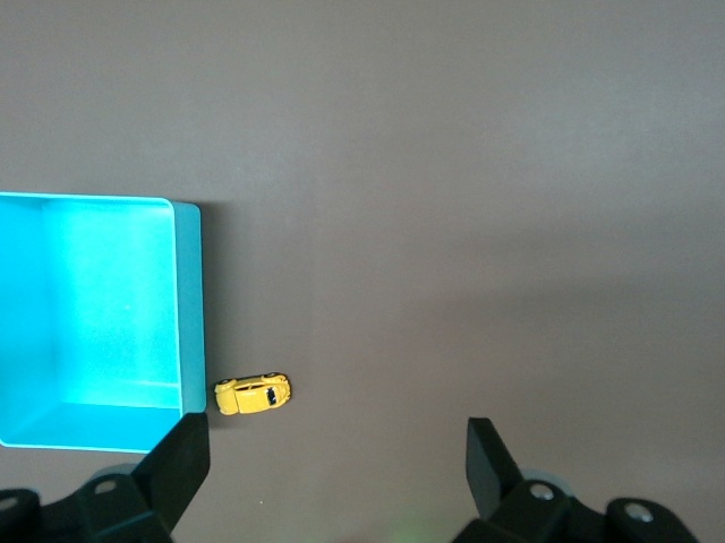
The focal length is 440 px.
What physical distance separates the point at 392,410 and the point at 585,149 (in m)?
0.44

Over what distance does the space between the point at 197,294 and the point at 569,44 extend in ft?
1.90

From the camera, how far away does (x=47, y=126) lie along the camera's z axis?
0.58 m

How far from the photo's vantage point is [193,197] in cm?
59.1

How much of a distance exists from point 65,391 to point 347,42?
63.6 cm

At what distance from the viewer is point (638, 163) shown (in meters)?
0.57

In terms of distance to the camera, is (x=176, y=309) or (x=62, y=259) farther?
(x=62, y=259)

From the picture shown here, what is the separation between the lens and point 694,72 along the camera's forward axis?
21.70 inches

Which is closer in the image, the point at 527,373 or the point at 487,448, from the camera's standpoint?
the point at 487,448

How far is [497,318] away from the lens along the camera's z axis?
0.61 m

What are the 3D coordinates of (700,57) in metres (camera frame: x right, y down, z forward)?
(0.420, -0.276, 0.548)

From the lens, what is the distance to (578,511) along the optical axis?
103mm

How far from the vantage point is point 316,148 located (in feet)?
1.89

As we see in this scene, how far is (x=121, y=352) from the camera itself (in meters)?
0.63

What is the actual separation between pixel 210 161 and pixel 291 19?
20.8cm

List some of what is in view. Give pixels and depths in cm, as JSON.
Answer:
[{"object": "teal bin", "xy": [190, 307], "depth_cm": 56.3}, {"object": "yellow beetle car", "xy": [253, 395], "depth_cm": 60.5}]

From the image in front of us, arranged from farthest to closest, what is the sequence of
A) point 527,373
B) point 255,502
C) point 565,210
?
point 255,502 > point 527,373 > point 565,210

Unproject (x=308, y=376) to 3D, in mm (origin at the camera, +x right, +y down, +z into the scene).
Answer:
(-83, 144, 632)
